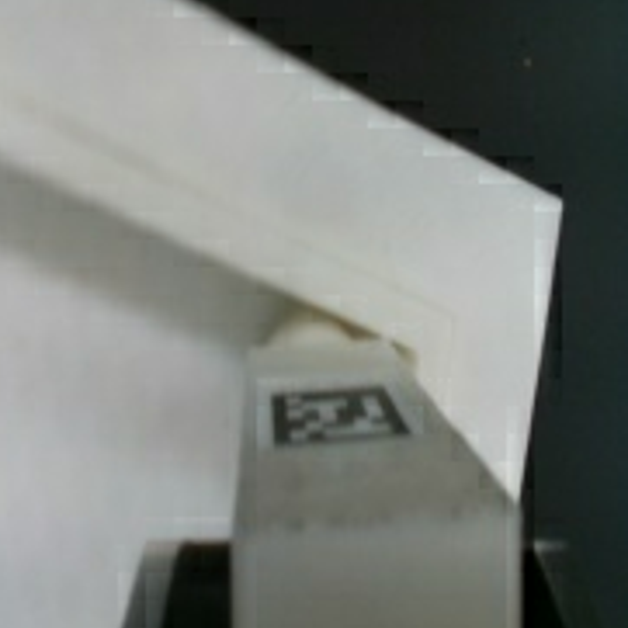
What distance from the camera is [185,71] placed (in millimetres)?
115

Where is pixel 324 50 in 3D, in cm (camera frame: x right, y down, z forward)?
(0.3, -3.9, 14.4)

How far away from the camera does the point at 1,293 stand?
142mm

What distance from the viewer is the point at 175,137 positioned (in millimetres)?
116

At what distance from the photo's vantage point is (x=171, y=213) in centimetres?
11.7

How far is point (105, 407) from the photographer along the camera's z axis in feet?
0.477

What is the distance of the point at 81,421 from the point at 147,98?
2.27 inches

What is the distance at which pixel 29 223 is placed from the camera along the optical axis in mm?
141

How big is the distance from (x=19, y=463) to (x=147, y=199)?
2.43 inches

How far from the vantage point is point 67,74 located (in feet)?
0.372

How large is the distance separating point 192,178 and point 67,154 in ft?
0.084

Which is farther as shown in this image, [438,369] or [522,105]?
[522,105]

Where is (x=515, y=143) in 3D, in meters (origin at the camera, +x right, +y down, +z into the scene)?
(0.055, -0.026, 0.149)

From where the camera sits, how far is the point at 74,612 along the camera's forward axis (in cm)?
14.9

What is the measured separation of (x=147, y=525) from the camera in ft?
0.487

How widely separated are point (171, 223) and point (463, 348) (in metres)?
0.066

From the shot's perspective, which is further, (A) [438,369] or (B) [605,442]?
(B) [605,442]

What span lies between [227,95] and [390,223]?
3.8 cm

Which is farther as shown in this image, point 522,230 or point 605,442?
point 605,442

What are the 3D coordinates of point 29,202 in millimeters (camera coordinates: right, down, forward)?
(-72, -16, 140)

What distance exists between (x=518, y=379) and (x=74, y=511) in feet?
0.374
